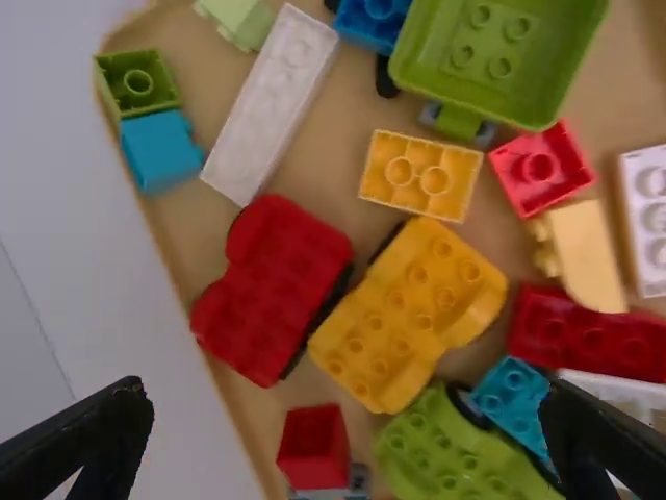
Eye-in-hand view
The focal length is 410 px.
**How far above or below the gripper's pointing line does the small red brick at column 541, row 169 sit in the in-hand camera (centimetres)?**
2.9 cm up.

**remaining TCP advance to the yellow brick at column 420, row 175 (centimetres)?**
~10.9 cm.

**how far is the small red brick at column 541, row 169 in front of gripper along the direction its pointing
Report lengths in centimetres.**
~10.3 cm.

**Determine the axial distance between the fingertips and the white brick at column 272, row 105. Report lengths in centimetres.**
~14.3 cm.

**Vertically, in the tool's frame, how far is it from the tool tip's line to the yellow brick at column 420, row 175 (centimetres)?**
2.4 cm up.

**Horizontal alignment with the small red brick at column 541, row 169 requires moving which way, left or right?**
Right.

**left or right to line up w/ the yellow brick at column 420, row 175?**
Right.

**I need to center on the white brick at column 272, row 105. Shift left or right?**
Left.

